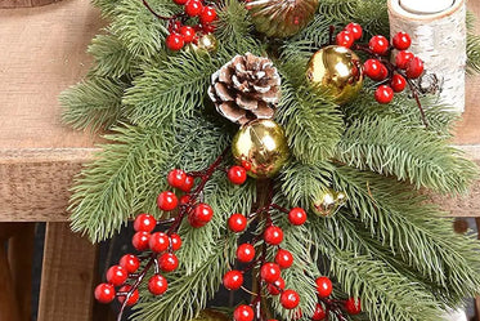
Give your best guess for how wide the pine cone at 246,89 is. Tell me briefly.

Edge to edge, the pine cone at 246,89 spans 0.05 meters.

